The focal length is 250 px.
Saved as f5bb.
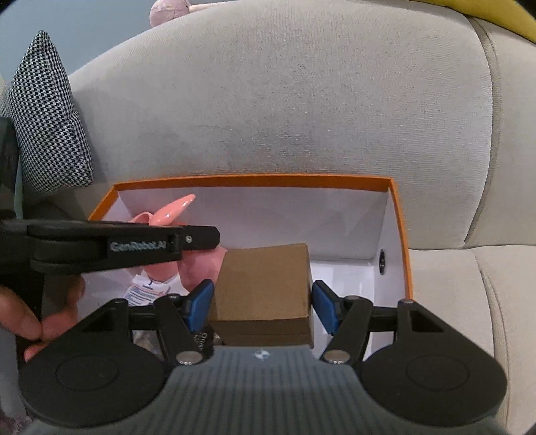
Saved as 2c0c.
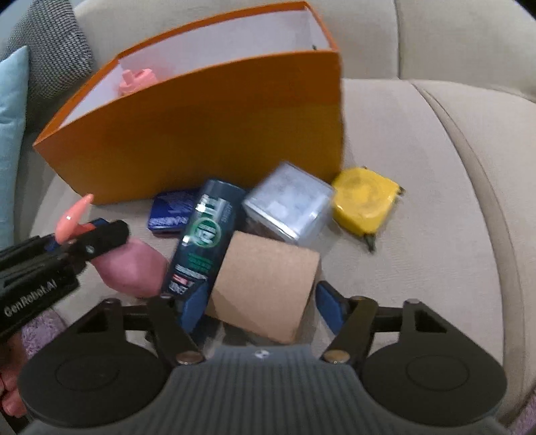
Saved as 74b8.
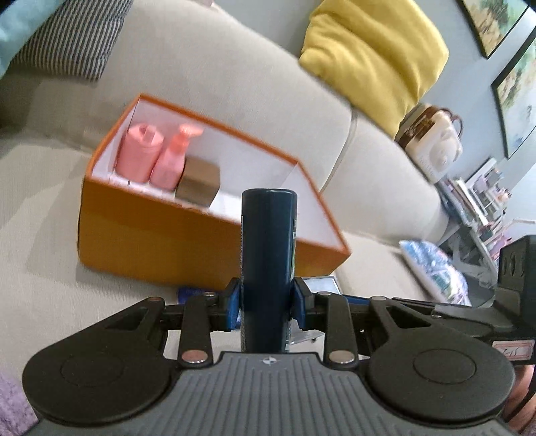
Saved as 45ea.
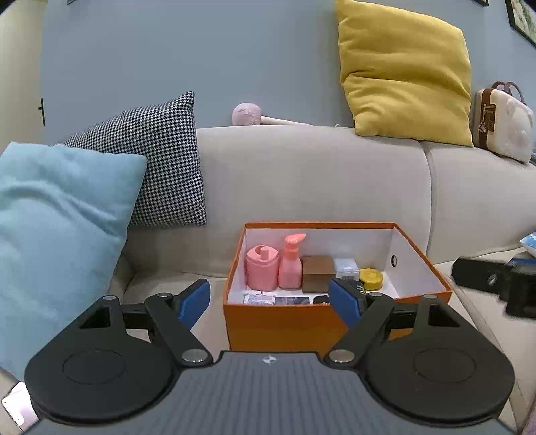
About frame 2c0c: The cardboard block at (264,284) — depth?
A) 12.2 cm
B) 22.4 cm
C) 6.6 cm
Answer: A) 12.2 cm
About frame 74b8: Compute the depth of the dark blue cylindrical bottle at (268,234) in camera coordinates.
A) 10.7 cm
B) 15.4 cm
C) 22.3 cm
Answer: A) 10.7 cm
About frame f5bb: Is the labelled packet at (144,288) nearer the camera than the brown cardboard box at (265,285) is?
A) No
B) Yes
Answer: A) No
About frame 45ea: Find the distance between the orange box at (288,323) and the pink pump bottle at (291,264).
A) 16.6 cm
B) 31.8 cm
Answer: A) 16.6 cm
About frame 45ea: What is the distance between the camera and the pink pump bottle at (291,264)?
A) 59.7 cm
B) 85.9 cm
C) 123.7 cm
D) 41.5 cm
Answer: D) 41.5 cm
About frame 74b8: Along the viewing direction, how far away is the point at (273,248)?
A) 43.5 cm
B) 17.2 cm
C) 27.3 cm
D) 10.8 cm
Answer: D) 10.8 cm
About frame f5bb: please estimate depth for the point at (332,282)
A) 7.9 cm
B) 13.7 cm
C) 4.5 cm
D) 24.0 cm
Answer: D) 24.0 cm
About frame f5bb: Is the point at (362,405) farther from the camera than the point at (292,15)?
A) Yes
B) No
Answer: B) No
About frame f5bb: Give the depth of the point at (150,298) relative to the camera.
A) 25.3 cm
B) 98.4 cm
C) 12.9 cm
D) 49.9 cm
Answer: A) 25.3 cm
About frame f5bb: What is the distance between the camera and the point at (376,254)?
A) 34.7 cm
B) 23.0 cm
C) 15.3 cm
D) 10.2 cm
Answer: B) 23.0 cm
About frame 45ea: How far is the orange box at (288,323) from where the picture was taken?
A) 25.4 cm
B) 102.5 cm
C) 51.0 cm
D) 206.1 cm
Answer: A) 25.4 cm
